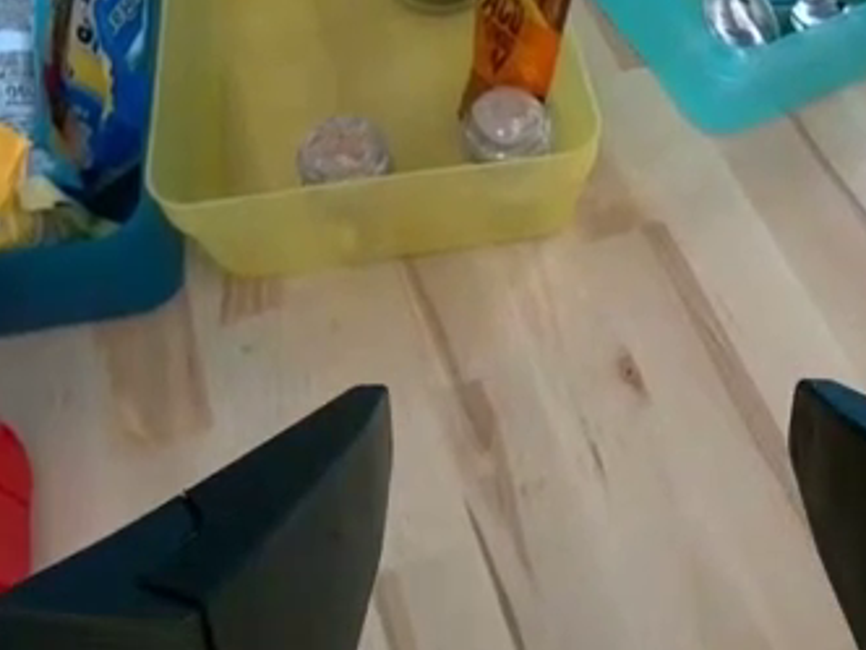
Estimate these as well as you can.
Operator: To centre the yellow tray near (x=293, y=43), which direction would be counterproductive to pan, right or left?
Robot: Right
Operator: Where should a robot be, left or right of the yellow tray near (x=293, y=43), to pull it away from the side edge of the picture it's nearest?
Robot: Right
